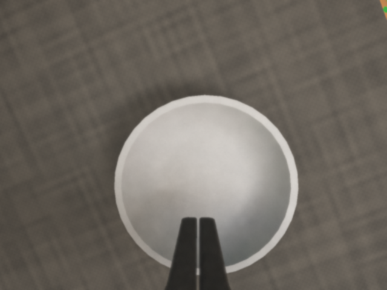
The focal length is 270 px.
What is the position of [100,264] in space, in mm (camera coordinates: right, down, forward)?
(-49, 63, 140)

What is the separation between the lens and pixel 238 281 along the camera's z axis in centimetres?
13.7

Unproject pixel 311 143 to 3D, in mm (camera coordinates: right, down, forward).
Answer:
(57, -1, 129)

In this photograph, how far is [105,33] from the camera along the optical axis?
0.424 feet

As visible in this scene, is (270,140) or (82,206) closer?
(270,140)

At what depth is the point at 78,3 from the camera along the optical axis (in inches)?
5.06

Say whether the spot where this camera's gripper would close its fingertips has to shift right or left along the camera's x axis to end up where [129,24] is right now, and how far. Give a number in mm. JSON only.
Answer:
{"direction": "left", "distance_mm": 33}

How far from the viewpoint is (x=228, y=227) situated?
0.13m

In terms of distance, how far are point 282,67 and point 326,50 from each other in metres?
0.02

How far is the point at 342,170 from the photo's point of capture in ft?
0.42

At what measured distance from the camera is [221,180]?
0.13 metres

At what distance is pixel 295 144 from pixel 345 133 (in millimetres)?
24

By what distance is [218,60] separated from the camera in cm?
12.8

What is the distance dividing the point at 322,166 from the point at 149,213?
87mm

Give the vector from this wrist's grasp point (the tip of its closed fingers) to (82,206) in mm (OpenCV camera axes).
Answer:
(-59, 1, 30)

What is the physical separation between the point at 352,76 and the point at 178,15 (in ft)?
0.29

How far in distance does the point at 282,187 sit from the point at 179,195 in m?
0.05

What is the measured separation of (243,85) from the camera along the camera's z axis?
0.13 m

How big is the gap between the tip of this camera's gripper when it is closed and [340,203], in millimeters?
74

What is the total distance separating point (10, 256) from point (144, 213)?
0.08m

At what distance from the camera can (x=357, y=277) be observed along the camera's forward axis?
5.27 inches

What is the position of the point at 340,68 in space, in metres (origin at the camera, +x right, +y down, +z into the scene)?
(0.070, -0.036, 0.125)
